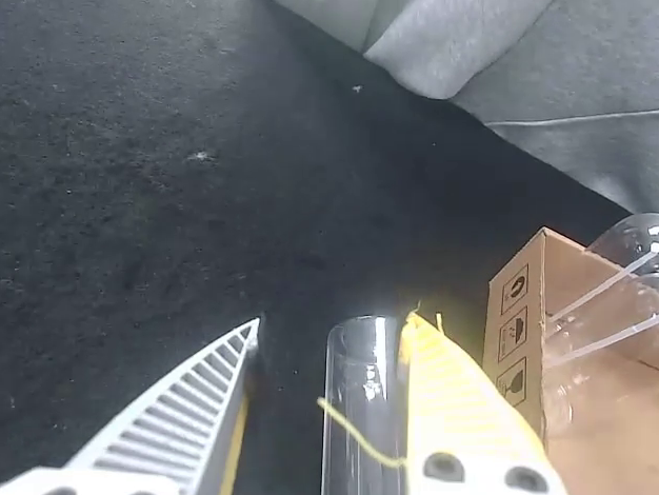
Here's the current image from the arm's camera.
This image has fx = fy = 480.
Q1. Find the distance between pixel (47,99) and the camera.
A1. approximately 270 millimetres

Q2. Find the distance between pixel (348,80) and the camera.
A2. approximately 401 millimetres

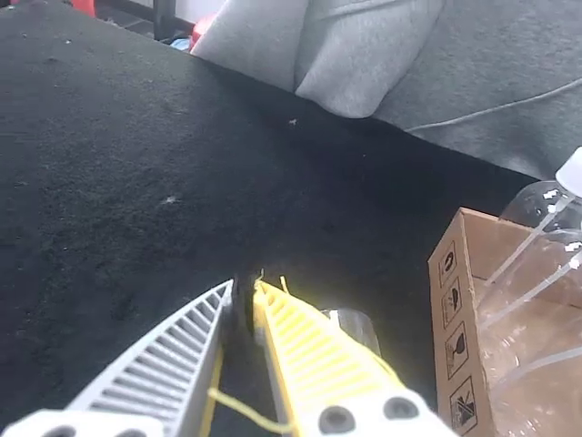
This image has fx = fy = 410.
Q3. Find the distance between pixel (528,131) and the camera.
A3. approximately 393 millimetres

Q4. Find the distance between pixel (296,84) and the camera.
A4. approximately 446 millimetres

